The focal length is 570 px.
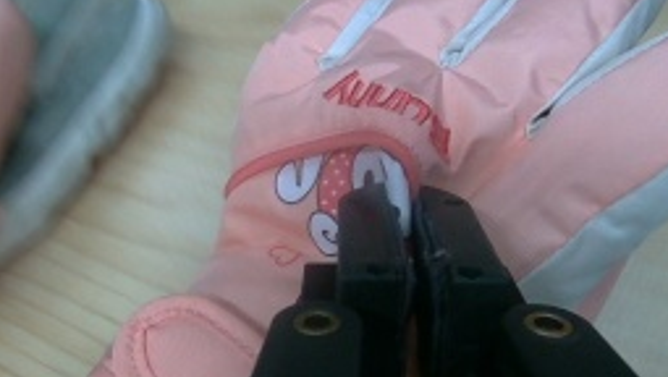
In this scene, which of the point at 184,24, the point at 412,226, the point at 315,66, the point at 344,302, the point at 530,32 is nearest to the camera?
the point at 344,302

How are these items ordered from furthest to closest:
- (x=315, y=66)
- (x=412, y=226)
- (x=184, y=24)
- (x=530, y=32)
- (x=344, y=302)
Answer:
(x=184, y=24), (x=315, y=66), (x=530, y=32), (x=412, y=226), (x=344, y=302)

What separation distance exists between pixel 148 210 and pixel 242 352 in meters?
0.108

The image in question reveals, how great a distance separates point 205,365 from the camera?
0.104 metres

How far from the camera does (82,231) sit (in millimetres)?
195

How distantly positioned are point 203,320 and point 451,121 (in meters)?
0.068

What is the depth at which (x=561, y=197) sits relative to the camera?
0.110 metres

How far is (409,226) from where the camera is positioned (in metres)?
0.106

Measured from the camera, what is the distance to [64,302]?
18.2cm

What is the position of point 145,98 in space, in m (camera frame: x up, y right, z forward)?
(0.035, -0.073, 0.223)

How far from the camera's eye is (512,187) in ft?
0.388

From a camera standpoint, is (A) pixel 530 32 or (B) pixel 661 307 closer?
(A) pixel 530 32

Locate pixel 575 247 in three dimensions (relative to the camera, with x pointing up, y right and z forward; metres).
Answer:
(-0.011, 0.045, 0.105)

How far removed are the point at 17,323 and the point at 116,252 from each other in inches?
1.44

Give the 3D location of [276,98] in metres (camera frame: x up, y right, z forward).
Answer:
(0.025, -0.016, 0.163)

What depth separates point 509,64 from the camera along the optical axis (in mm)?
133

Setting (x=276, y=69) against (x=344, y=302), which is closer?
(x=344, y=302)

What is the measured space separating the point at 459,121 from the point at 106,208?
0.131 metres

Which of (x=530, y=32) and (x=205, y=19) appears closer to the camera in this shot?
(x=530, y=32)

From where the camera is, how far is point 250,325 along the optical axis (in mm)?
109

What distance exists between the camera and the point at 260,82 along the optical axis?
167 millimetres

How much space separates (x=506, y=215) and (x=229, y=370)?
6.2 centimetres

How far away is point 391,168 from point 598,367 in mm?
62
